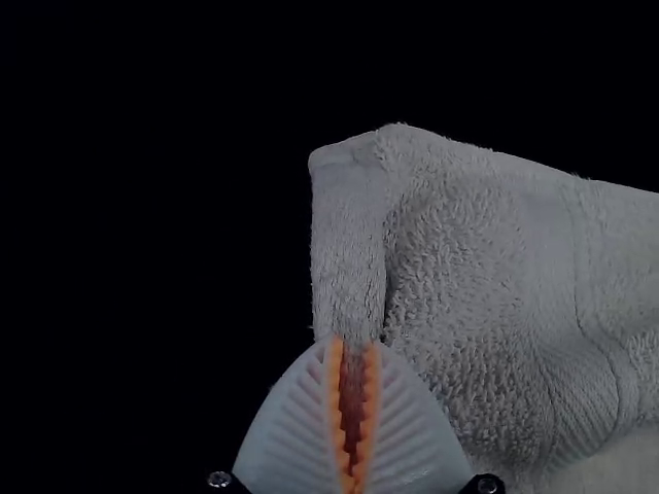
Relative to the camera, pixel (578, 337) sits at a depth of 15.5 centimeters.
The range from the camera to pixel (623, 333) is 15.6 centimeters.
Pixel (624, 344) is at a depth of 15.5 centimeters.
Measured from the camera, pixel (573, 397) is 14.9 centimeters away.
